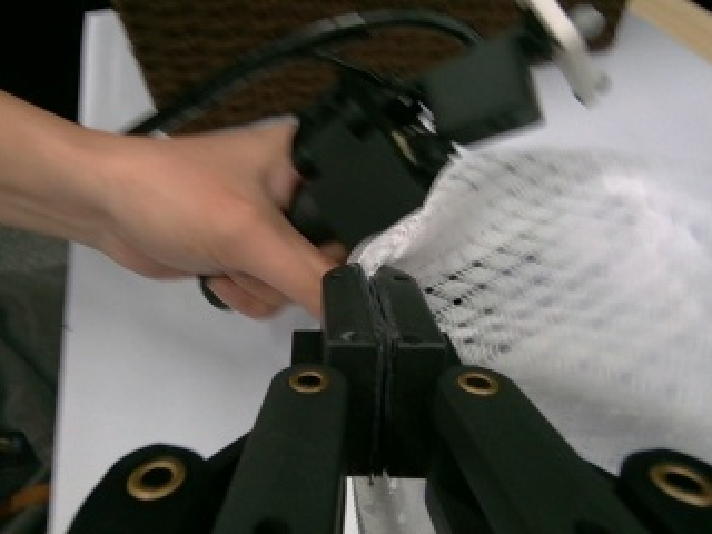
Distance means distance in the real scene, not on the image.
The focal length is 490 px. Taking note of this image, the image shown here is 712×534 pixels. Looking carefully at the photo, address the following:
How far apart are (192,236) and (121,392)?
12.8 cm

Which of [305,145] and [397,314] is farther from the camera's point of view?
[305,145]

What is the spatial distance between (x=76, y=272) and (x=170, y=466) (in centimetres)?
28.1

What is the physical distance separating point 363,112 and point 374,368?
94mm

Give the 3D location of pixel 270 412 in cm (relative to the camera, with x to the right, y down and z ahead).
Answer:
(-1.1, 1.9, 6.3)

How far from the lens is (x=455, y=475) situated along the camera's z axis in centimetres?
6.8

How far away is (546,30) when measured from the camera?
135mm

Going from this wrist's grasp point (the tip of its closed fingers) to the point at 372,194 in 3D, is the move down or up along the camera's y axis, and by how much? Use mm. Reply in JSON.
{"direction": "up", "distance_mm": 29}

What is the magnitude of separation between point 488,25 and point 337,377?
366 millimetres

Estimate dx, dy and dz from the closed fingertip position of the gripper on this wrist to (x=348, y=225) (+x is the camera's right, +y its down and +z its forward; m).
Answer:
(-0.002, -0.020, 0.043)

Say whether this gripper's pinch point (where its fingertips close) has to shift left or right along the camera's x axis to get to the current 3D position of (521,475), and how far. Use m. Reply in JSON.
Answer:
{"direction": "right", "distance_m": 0.019}

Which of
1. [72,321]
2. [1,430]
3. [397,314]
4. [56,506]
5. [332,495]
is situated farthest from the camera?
[1,430]

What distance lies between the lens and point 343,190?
154mm

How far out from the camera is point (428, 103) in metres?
0.148

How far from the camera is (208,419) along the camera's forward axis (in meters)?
0.235

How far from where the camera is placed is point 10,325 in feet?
1.218

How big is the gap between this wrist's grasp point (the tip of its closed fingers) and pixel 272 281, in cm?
6.0

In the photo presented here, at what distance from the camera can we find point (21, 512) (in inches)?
11.86

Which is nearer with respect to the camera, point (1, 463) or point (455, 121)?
point (455, 121)

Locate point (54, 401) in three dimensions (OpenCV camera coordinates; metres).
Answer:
(-0.223, 0.100, 0.339)

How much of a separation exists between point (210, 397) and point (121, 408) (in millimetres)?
46

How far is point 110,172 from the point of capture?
0.558 feet

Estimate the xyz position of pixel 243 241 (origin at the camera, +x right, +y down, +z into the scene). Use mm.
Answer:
(-38, -9, 161)

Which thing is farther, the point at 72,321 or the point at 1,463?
the point at 1,463

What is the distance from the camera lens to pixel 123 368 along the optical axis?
252 mm

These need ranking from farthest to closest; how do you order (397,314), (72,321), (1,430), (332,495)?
(1,430)
(72,321)
(397,314)
(332,495)
